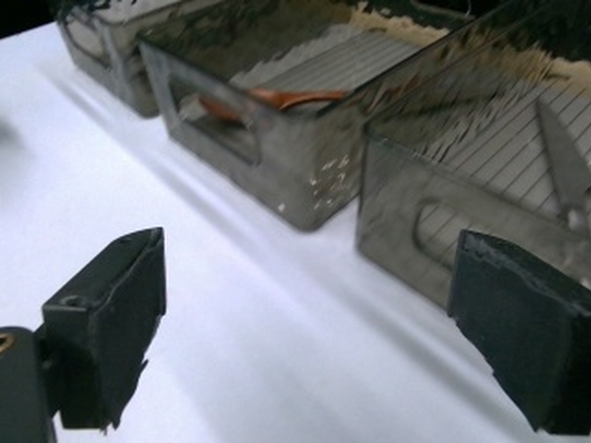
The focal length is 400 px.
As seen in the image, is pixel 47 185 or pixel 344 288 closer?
pixel 344 288

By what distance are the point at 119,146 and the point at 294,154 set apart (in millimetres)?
172

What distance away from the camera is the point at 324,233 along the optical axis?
0.228m

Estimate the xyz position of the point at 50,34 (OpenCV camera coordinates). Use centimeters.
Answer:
(-29.6, -22.7, 46.3)

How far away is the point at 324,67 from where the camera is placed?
363mm

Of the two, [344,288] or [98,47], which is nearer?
[344,288]

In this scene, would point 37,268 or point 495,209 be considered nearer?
point 495,209

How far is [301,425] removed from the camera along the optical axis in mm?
159

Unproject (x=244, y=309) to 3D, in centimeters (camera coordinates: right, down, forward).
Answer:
(-2.5, 4.3, 19.6)

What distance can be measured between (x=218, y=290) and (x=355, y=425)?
0.089 metres

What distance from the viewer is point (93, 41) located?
1.023 feet

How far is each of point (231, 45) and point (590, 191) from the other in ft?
0.878

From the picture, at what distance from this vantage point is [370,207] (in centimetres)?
18.8

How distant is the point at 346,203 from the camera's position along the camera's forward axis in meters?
0.240

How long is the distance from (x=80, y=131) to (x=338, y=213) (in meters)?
0.226

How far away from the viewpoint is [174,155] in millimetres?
284

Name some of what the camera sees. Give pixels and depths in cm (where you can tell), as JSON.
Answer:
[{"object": "knife", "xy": [566, 146], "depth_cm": 27.1}, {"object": "spoon", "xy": [283, 98]}]

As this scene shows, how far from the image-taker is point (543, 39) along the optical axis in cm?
30.3
